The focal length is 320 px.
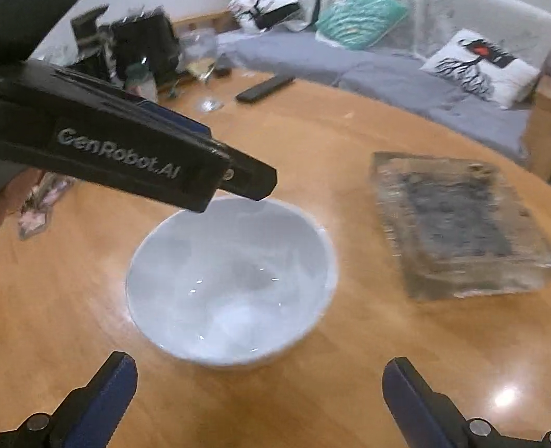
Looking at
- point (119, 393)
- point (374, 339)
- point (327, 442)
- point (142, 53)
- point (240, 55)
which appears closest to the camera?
point (119, 393)

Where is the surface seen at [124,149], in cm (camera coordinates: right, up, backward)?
(-4.3, 2.3, -8.4)

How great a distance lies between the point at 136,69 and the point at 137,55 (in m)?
0.11

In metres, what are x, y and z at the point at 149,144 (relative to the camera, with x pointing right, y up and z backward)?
(-0.037, 0.025, -0.088)

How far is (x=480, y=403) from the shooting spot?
0.15 m

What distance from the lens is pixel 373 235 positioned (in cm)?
26.2

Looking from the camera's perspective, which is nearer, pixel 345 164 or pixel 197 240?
pixel 197 240

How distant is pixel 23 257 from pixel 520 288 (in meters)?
0.47

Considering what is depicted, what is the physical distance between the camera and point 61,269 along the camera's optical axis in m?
0.25

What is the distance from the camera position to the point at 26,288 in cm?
23.1

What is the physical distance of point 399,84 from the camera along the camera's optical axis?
36.90 inches

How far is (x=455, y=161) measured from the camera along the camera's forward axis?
0.948 feet

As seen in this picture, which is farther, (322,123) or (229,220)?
(322,123)

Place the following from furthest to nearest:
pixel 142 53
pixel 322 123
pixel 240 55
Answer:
pixel 240 55 → pixel 142 53 → pixel 322 123

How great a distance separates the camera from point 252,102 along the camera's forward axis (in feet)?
1.64

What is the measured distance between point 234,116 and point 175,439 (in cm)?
42.3

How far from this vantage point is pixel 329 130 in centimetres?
41.0

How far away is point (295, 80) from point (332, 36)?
1.07 metres

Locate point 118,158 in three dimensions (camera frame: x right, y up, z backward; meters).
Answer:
(-0.045, 0.020, -0.085)

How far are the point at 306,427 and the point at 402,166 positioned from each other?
0.805 ft

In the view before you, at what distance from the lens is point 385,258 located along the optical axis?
24.2cm

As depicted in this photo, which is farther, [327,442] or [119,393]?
[327,442]

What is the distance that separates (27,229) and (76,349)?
204 mm
